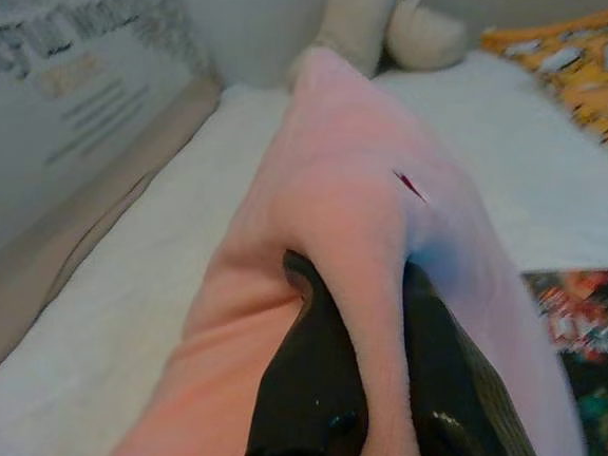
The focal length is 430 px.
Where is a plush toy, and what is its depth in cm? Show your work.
Pixel: (364, 19)
Edge pixels: (319, 33), (466, 33)
Size in the image = 466 - 319 = 147 px
Physical size ≈ 37.5 cm
Distance = focal length * physical size / size in the image = 430 * 37.5 / 147 = 109.7 cm
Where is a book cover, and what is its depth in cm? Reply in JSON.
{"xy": [594, 326], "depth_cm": 34.7}
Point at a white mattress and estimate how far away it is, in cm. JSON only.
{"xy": [566, 207], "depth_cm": 51.3}
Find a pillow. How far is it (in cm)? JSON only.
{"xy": [103, 83], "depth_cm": 81.1}
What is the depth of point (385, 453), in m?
0.06
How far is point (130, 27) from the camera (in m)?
0.94
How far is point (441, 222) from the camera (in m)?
0.12
